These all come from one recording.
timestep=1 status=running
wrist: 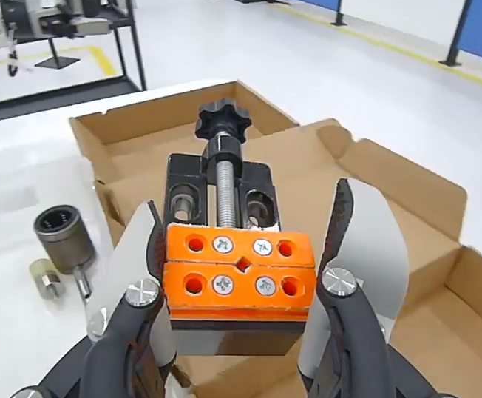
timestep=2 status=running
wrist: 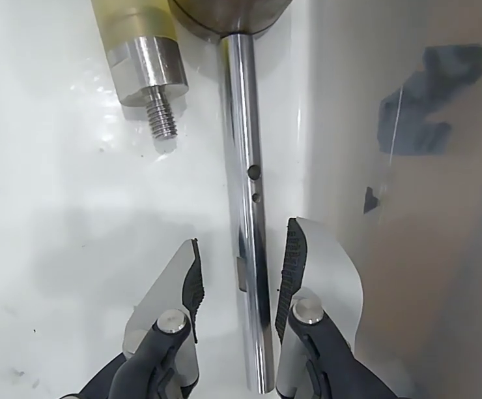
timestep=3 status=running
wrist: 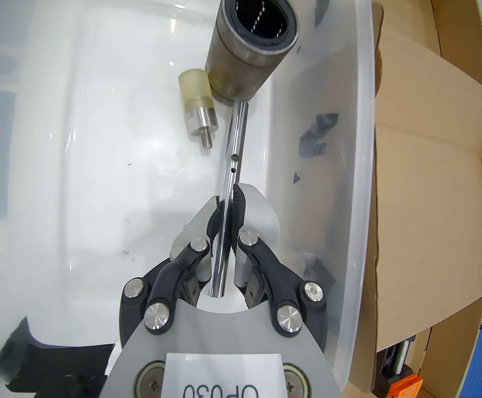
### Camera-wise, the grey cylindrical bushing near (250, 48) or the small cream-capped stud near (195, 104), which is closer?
the grey cylindrical bushing

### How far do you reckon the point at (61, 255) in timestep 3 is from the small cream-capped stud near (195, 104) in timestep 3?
approximately 160 mm

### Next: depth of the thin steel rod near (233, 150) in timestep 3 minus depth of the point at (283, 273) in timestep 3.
approximately 48 mm

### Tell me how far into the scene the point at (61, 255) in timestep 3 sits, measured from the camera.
approximately 141 mm

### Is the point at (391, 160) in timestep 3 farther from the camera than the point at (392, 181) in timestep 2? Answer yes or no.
yes

